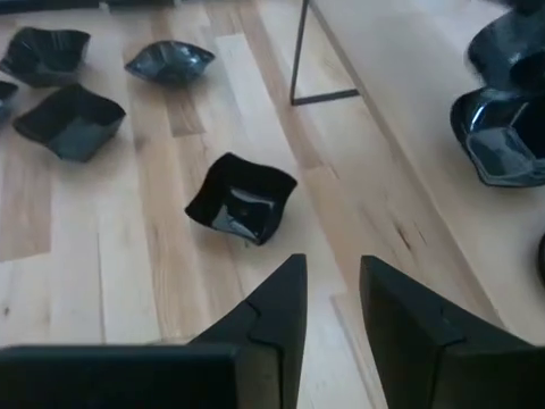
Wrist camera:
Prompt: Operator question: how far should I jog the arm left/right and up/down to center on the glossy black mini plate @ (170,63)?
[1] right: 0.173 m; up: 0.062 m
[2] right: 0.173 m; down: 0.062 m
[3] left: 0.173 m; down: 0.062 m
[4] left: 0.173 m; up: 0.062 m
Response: 4

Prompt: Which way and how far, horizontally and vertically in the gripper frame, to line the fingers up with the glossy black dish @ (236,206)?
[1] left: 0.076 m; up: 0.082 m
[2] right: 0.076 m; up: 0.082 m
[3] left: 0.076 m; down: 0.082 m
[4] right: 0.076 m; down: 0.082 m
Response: 3

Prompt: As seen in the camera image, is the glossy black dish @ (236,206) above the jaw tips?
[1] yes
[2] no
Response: 1

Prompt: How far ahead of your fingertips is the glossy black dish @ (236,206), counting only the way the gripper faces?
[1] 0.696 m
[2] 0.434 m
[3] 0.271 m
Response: 3

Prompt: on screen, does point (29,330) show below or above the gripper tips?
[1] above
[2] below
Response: 2

